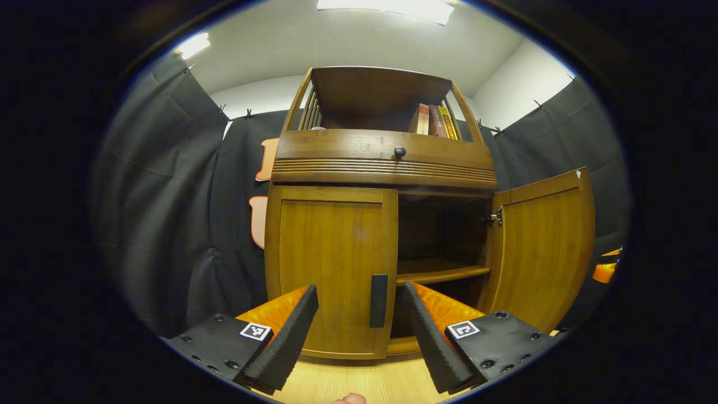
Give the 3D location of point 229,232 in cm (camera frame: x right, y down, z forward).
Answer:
(-69.9, 16.9, 79.1)

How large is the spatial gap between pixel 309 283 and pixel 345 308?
9.8cm

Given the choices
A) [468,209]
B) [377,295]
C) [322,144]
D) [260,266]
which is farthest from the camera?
[260,266]

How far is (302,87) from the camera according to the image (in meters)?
0.485

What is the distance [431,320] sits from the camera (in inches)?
3.23

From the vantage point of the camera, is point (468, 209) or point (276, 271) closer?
point (276, 271)

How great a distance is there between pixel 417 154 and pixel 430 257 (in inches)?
18.84

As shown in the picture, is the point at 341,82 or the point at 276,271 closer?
the point at 276,271

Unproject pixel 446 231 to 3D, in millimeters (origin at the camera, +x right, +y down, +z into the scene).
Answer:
(343, 117, 625)

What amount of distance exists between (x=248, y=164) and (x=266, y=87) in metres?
1.693

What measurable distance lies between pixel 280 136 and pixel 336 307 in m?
0.469

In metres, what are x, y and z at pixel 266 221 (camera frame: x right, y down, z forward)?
(-0.190, 0.039, 0.339)

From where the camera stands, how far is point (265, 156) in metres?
0.872

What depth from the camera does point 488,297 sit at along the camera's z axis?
308 millimetres

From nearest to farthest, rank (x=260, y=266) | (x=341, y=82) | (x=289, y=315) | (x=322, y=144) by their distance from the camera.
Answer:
(x=289, y=315)
(x=322, y=144)
(x=341, y=82)
(x=260, y=266)

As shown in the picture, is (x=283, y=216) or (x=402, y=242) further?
(x=402, y=242)

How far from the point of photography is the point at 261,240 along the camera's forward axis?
2.562 feet

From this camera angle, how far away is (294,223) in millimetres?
346

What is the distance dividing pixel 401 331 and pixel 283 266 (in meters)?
0.419

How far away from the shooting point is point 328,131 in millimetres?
401

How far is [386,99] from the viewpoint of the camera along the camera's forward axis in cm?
70.8

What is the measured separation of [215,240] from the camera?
719 mm

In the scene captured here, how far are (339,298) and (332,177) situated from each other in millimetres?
285
